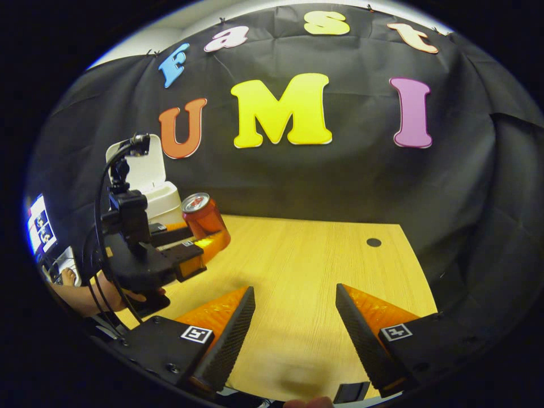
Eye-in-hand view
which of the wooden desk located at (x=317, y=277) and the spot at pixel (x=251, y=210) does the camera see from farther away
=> For the wooden desk located at (x=317, y=277) versus the spot at pixel (x=251, y=210), the deeper object is the spot at pixel (x=251, y=210).
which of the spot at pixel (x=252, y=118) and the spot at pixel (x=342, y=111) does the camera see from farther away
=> For the spot at pixel (x=252, y=118) versus the spot at pixel (x=342, y=111), the deeper object is the spot at pixel (x=252, y=118).
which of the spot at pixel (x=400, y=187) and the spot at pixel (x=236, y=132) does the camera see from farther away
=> For the spot at pixel (x=400, y=187) versus the spot at pixel (x=236, y=132), the deeper object is the spot at pixel (x=236, y=132).
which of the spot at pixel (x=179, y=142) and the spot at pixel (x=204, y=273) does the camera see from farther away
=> For the spot at pixel (x=179, y=142) versus the spot at pixel (x=204, y=273), the deeper object is the spot at pixel (x=179, y=142).
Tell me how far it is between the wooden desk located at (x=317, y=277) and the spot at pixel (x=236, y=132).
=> The distance of the wooden desk located at (x=317, y=277) from the spot at pixel (x=236, y=132) is about 62.1 centimeters.
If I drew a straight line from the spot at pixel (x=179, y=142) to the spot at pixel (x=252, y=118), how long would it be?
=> As the crow flies, the spot at pixel (x=179, y=142) to the spot at pixel (x=252, y=118) is 38.9 centimeters.
